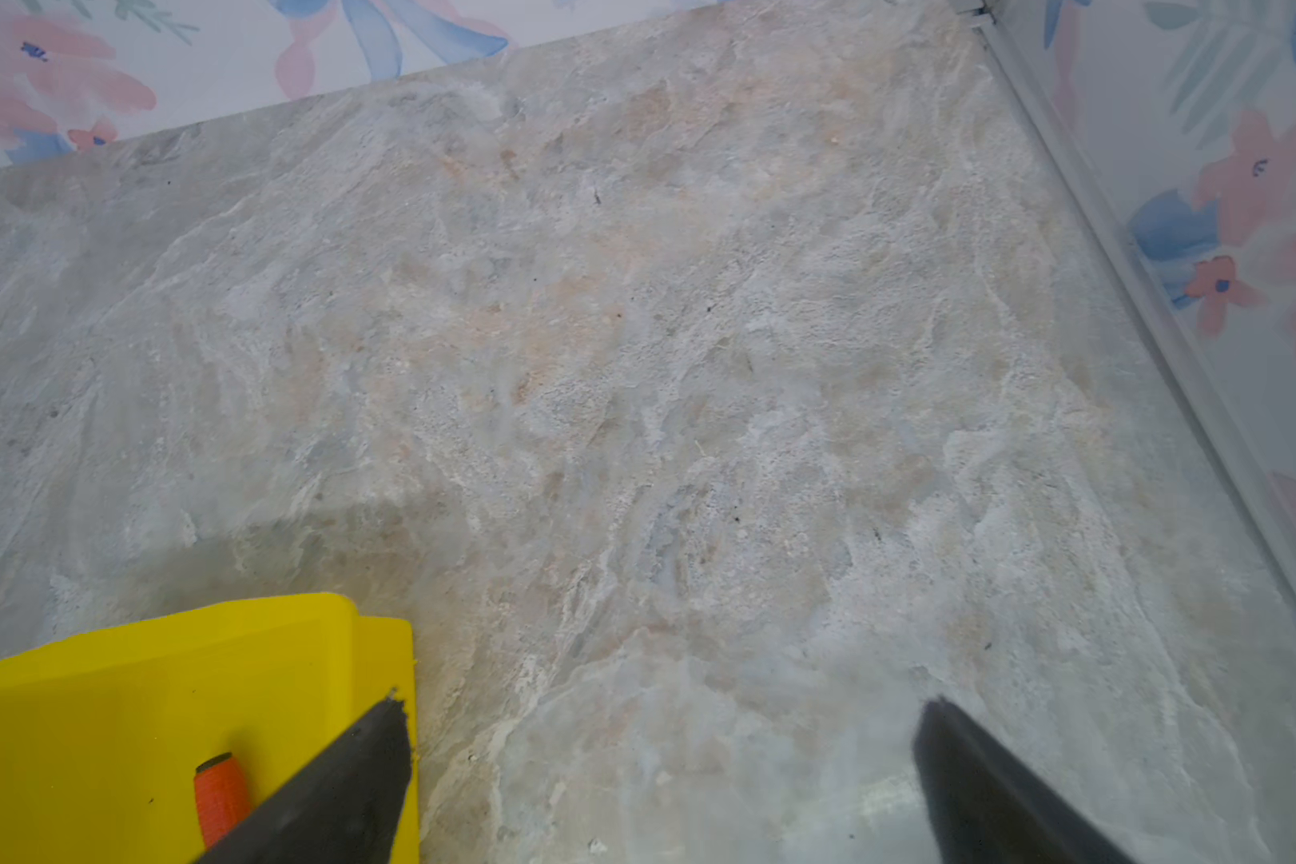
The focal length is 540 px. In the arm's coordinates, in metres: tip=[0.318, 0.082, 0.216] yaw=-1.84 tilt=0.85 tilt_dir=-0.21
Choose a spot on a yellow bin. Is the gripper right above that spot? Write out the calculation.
Yellow bin: at (77, 732)
Going straight down, the gripper lands at: (692, 680)
Gap right in the image: about -0.303 m
Gap up in the image: about -0.020 m
Image right, in the arm's axes = (cos(yaw), sin(yaw)) = (cos(-1.84), sin(-1.84)) = (-0.266, -0.964)
Image up, in the arm's axes = (-sin(yaw), cos(yaw)) = (0.964, -0.266)
Move = gap right * image right + gap up * image up = -0.303 * (-0.266, -0.964) + (-0.020) * (0.964, -0.266) = (0.061, 0.297) m
Goal = tip + move = (0.318, 0.082) + (0.061, 0.297) = (0.379, 0.379) m
Length of the move = sqrt(0.061^2 + 0.297^2) = 0.303 m
Lined up (within 0.02 m)? 0.303 >= 0.02, so no
